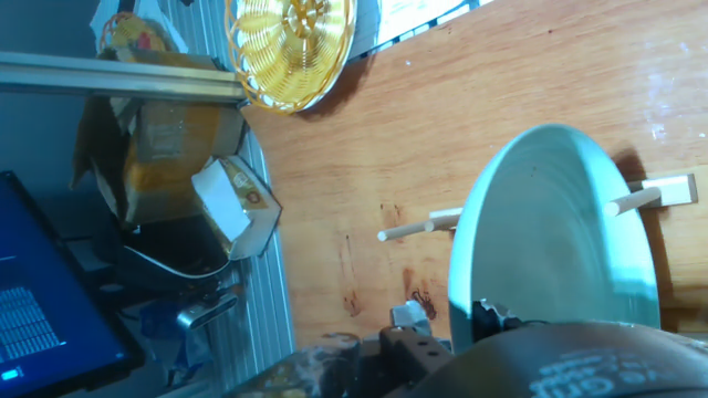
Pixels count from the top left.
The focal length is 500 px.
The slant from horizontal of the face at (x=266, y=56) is 23 deg.
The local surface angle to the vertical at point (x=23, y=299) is 3 deg.
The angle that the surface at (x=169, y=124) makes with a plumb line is 1 deg.
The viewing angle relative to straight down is 44 deg.
